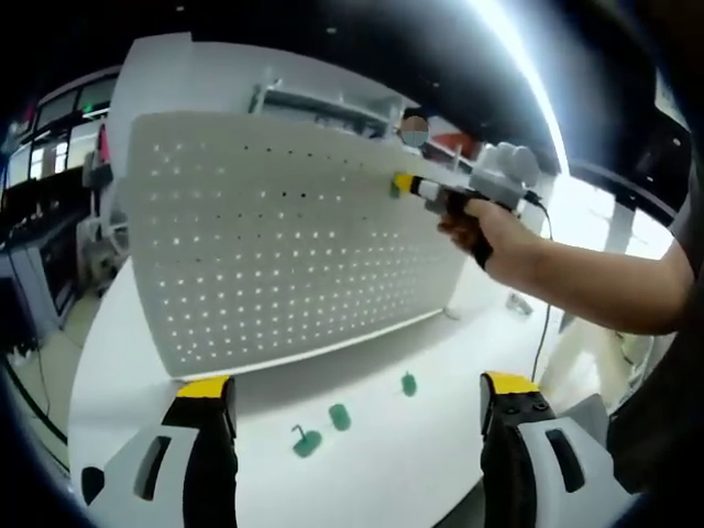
Of the desk at pixel (440, 440) and the point at (408, 96), the one sitting further away is the point at (408, 96).
The photo places the point at (517, 255) at a depth of 18.3 centimetres.
The point at (283, 303) lies at roughly 32.7 centimetres from the camera.
Measured point to point, the desk at pixel (440, 440) and the point at (408, 96) are 405.1 centimetres apart.
